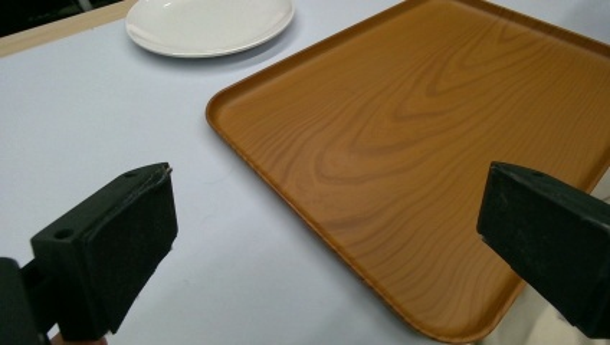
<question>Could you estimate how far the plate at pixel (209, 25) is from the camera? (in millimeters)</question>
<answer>374 mm</answer>
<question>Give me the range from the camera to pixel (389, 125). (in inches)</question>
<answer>10.6 in</answer>
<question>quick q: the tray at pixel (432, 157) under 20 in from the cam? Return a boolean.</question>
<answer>true</answer>
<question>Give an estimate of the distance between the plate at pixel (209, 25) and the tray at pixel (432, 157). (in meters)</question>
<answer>0.300 m</answer>
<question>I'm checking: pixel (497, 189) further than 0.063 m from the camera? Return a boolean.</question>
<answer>true</answer>
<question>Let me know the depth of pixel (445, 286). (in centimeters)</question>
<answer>18.8 cm</answer>
